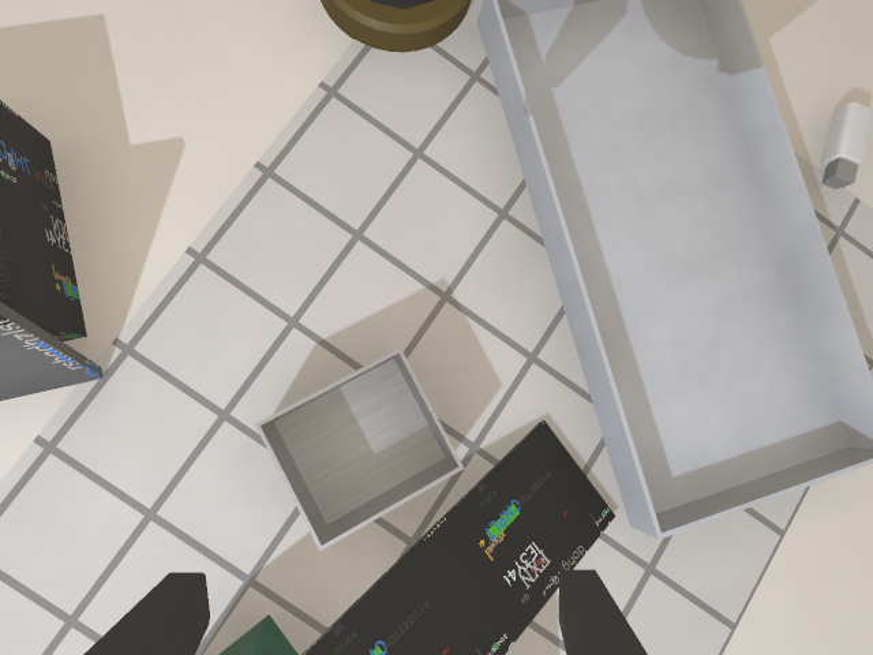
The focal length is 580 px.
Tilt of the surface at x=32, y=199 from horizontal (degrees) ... 90
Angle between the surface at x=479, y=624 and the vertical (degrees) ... 69
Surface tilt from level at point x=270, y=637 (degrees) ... 90
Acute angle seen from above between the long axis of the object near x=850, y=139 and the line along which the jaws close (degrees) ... 71
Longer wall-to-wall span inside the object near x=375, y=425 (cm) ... 7
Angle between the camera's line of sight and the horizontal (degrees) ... 80
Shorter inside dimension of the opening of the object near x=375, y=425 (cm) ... 6
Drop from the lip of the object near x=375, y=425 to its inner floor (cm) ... 4
